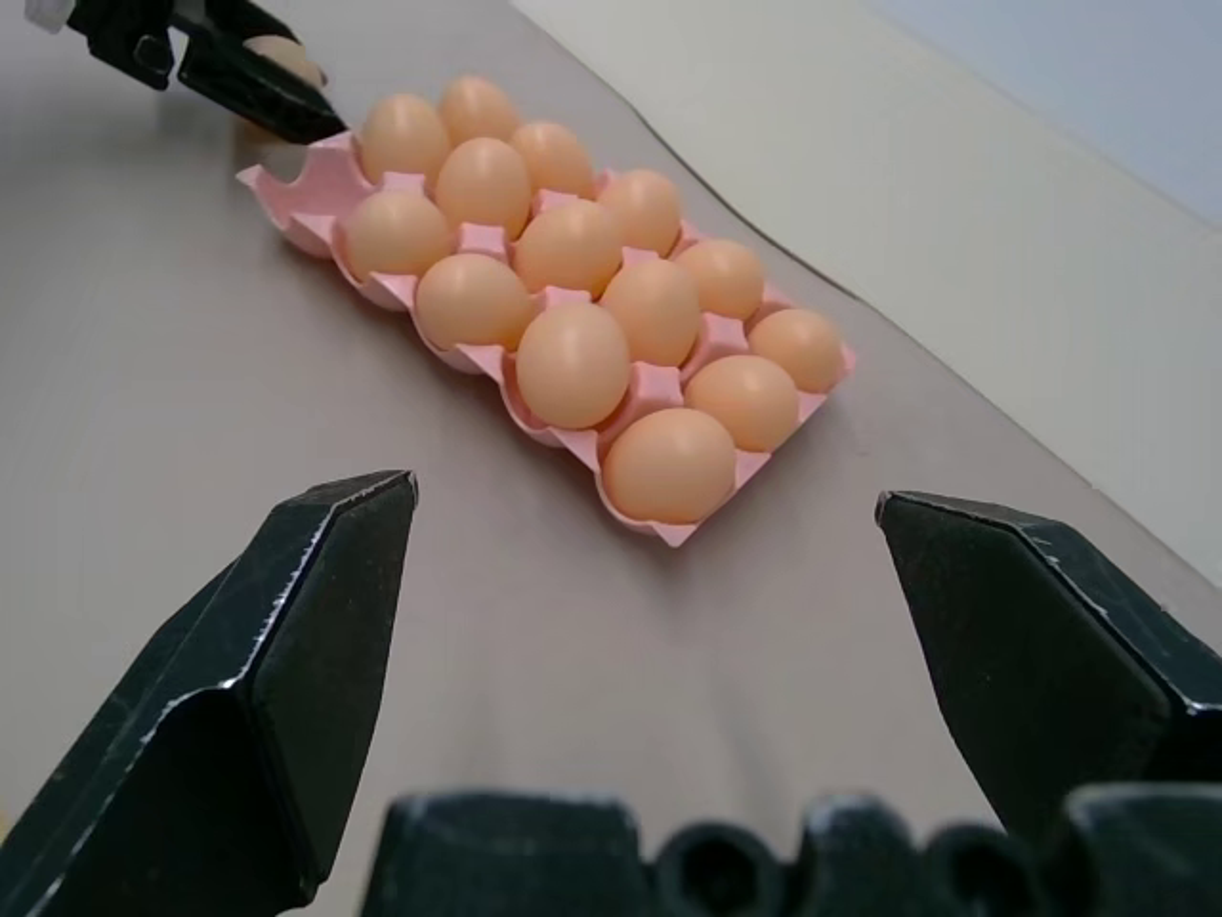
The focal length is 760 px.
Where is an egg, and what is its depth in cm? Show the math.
Pixel: (669, 469)
Edges: (602, 466), (734, 466)
Size in pixels = 734 - 602 = 132 px
Physical size: about 4.3 cm
Depth = focal length * physical size / size in pixels = 760 * 4.3 / 132 = 24.8 cm
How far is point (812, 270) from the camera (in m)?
0.396
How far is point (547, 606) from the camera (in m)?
0.244
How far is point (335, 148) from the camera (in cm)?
31.8
